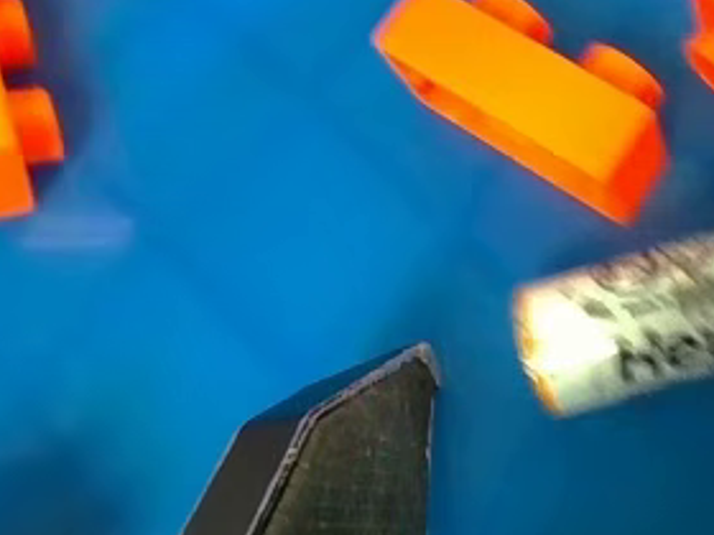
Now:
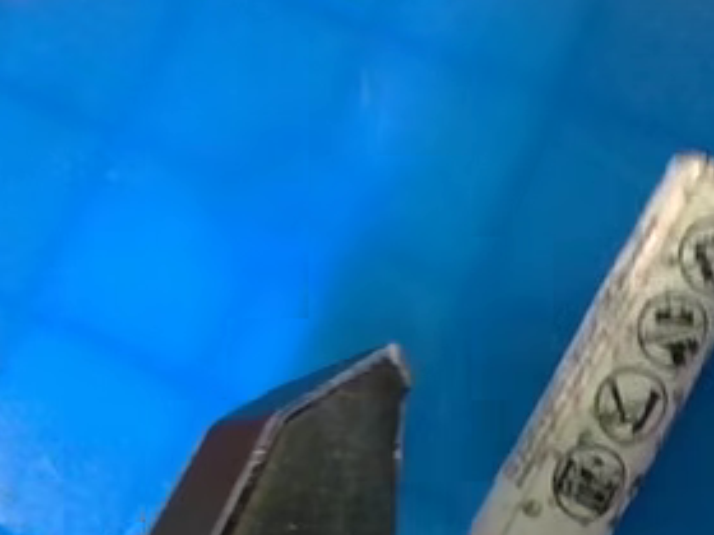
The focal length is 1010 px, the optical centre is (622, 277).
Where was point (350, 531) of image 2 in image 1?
on the gripper
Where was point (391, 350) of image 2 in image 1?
on the gripper
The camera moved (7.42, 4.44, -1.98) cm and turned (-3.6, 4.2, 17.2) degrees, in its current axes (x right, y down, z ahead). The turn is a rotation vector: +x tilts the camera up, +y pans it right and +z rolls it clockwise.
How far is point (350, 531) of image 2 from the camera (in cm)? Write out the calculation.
Match in image 1: it moves with the camera, so can't triangulate
Depth by eye ≈ 8.8 cm
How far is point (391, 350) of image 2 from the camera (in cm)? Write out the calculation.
Match in image 1: it moves with the camera, so can't triangulate
Depth by eye ≈ 10.1 cm
